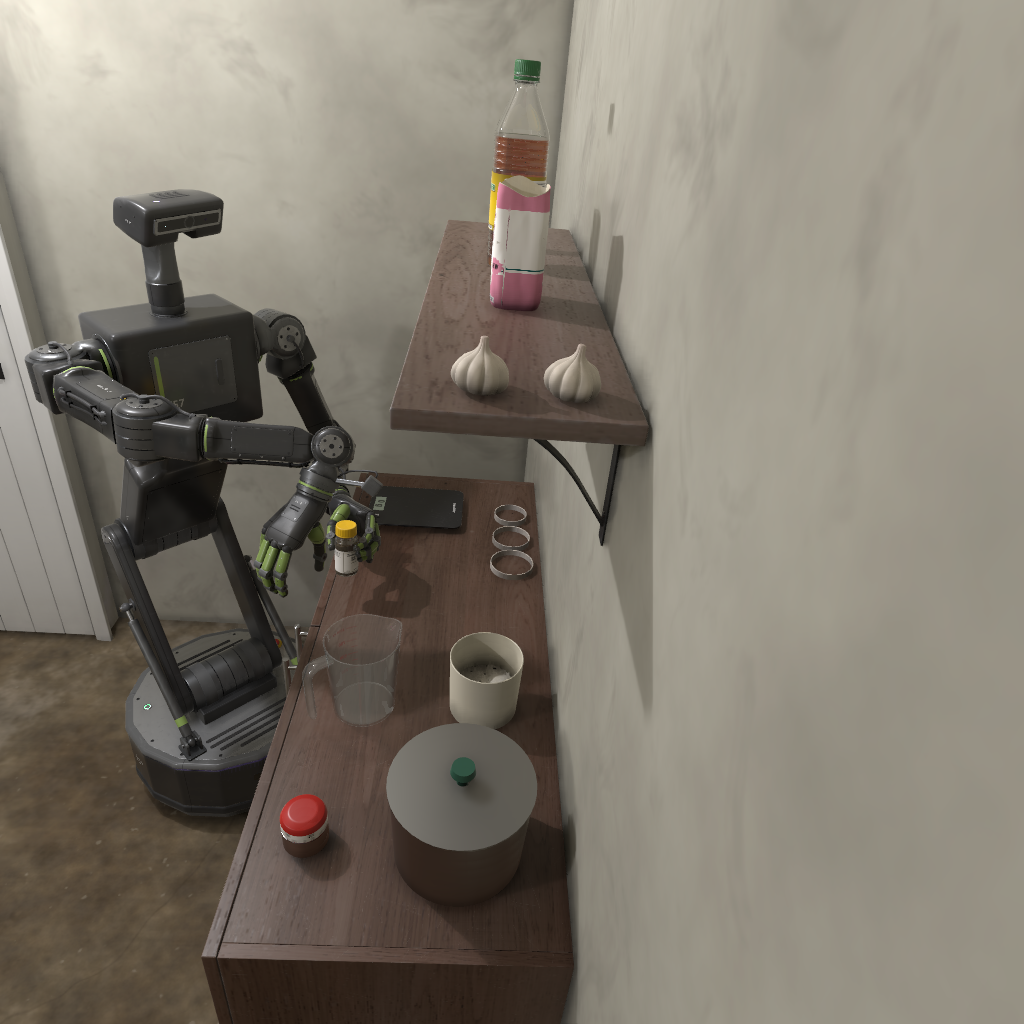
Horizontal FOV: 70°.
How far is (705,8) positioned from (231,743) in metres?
1.837

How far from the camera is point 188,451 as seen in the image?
1.135 metres

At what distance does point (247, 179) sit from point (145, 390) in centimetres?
74.7

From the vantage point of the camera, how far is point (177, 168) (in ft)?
5.978

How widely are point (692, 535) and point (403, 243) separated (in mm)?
1623

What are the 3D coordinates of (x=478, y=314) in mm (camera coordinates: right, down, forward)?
(-42, -249, 921)

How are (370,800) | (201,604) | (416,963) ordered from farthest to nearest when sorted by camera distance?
(201,604), (370,800), (416,963)

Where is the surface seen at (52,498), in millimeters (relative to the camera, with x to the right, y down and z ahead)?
(-1382, -41, 2197)

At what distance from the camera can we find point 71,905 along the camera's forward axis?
1.732m

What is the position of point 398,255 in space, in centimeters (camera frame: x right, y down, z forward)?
(-30.2, -68.2, 194.1)

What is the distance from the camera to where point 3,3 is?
1.639 metres

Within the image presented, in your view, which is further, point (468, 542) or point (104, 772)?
point (104, 772)

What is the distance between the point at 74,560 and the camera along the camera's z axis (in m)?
2.303

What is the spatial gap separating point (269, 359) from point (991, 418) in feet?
5.263

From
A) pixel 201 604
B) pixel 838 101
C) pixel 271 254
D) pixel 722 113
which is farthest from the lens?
pixel 201 604

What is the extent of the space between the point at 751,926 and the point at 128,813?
79.49 inches

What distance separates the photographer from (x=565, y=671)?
1141 millimetres

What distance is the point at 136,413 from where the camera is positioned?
111.4 cm

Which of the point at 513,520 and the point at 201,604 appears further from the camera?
the point at 201,604

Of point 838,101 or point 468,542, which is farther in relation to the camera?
point 468,542

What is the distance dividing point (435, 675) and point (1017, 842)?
3.726ft

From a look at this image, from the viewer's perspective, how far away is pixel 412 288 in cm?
198.8

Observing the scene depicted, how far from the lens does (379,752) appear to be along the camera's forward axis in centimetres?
114.3
